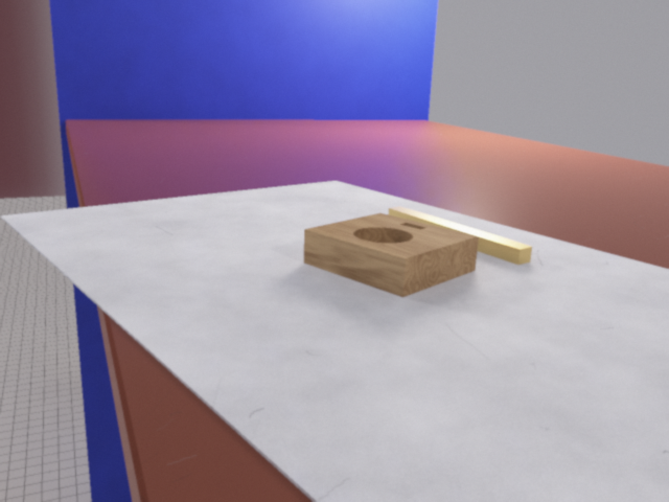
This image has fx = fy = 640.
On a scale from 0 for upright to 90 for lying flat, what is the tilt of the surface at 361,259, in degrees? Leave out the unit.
0
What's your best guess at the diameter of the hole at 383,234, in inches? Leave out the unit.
1.4
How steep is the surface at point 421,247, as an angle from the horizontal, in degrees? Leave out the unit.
1
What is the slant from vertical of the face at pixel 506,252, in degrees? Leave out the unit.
0
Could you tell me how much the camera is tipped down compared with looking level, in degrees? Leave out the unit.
17
